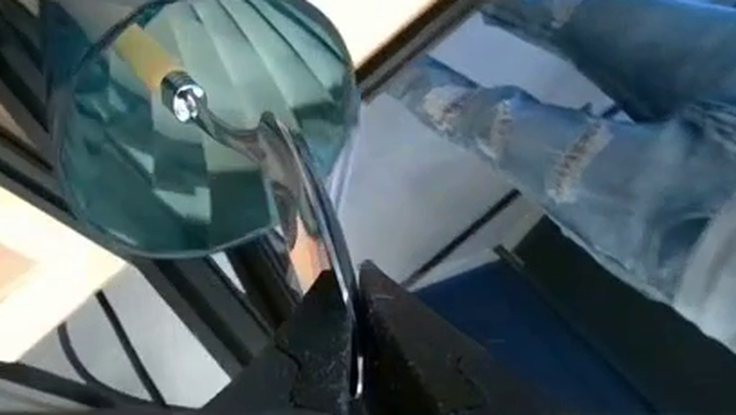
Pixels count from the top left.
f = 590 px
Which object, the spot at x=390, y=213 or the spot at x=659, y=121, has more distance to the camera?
The spot at x=390, y=213.
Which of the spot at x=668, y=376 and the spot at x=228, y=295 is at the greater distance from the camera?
The spot at x=668, y=376.
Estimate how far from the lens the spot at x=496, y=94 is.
100.0 centimetres.
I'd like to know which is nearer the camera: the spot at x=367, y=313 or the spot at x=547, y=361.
The spot at x=367, y=313.
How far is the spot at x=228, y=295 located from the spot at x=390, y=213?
174.1 centimetres.
